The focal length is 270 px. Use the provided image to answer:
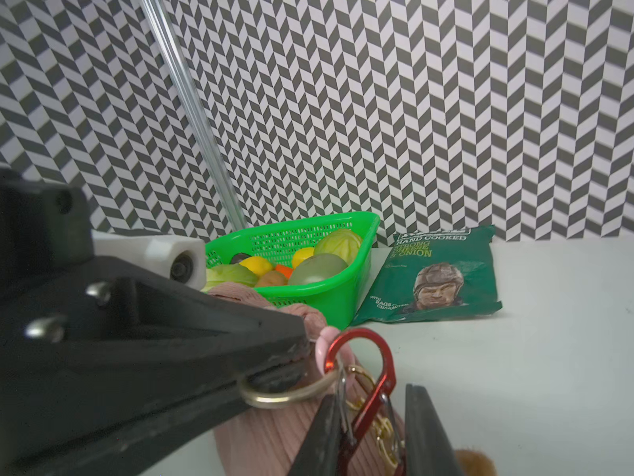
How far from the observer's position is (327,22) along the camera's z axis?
0.476 metres

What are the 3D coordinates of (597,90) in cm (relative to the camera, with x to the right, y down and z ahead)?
(40.1, -19.9, 33.7)

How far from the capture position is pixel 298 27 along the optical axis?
502 mm

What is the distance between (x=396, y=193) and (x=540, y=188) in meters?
0.246

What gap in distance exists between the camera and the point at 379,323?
345 mm

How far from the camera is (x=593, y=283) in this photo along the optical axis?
0.292 m

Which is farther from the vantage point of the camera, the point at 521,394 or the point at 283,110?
the point at 283,110

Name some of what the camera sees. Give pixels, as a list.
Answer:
- decoration [475,463]

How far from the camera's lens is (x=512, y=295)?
1.041ft

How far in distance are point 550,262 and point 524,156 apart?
0.167 m

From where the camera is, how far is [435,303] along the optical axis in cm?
31.4

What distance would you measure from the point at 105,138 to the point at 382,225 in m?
0.567

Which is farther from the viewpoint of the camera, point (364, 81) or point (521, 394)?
point (364, 81)

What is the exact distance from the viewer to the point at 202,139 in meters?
0.713

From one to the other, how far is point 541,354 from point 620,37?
1.343 ft

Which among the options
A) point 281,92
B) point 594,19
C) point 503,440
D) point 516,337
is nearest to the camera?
point 503,440

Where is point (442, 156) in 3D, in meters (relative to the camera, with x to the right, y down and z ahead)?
(0.231, -0.139, 0.463)

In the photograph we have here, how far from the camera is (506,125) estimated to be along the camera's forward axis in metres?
0.402
